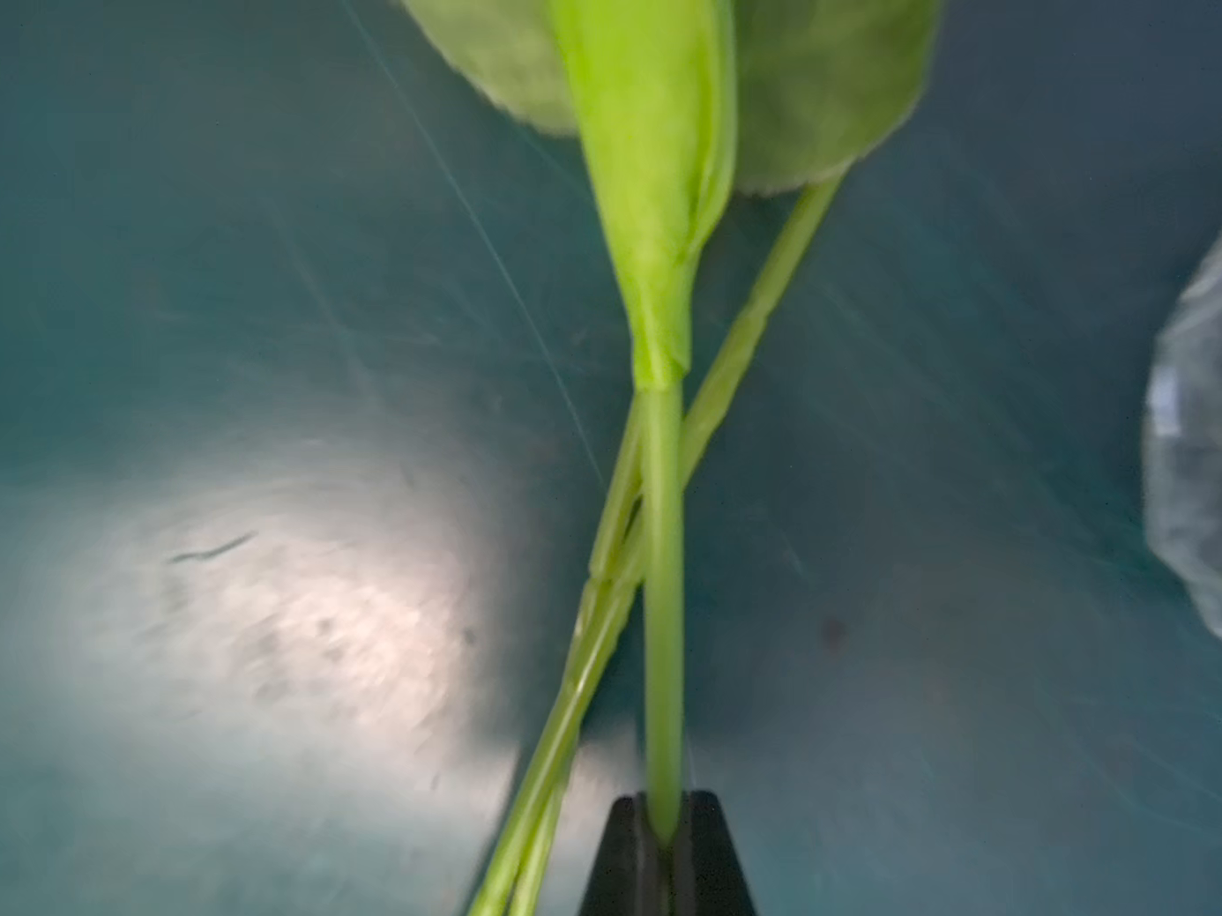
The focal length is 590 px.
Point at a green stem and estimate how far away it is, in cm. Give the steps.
Pixel: (659, 402)
Endpoints: (658, 390), (667, 846)
Size in pixels = √((667 − 658)² + (846 − 390)²) = 456 px
Real size ≈ 6.2 cm
Depth = focal length × real size ÷ size in pixels = 590 × 6.2 ÷ 456 = 8.0 cm
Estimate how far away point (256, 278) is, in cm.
9.8
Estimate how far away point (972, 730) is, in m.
0.128
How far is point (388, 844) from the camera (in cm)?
11.9
